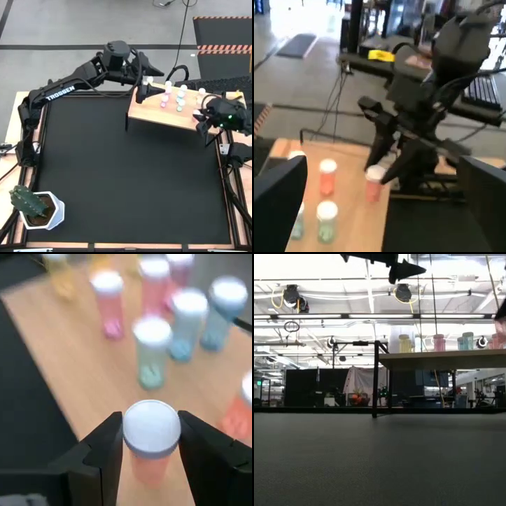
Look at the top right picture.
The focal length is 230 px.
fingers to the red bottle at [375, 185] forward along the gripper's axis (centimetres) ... 19
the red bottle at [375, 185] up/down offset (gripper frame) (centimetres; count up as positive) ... -14
